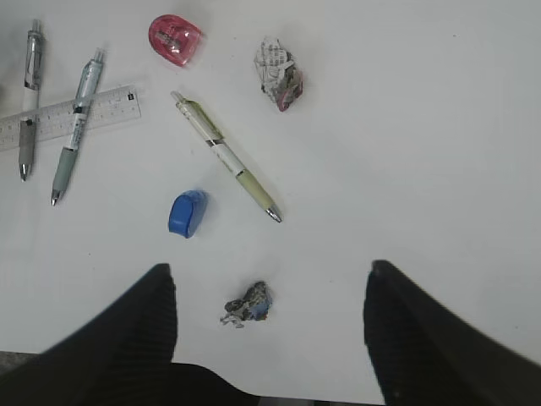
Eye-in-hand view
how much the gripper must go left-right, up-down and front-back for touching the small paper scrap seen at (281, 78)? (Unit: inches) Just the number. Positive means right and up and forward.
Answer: (0.6, 0.5, 10.1)
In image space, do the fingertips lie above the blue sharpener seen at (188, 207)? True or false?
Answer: false
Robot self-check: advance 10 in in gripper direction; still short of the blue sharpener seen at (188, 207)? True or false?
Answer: false
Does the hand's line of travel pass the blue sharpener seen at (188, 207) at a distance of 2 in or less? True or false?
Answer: false
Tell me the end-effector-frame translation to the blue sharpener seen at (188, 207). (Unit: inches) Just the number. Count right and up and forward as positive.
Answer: (-2.4, -3.2, 8.0)
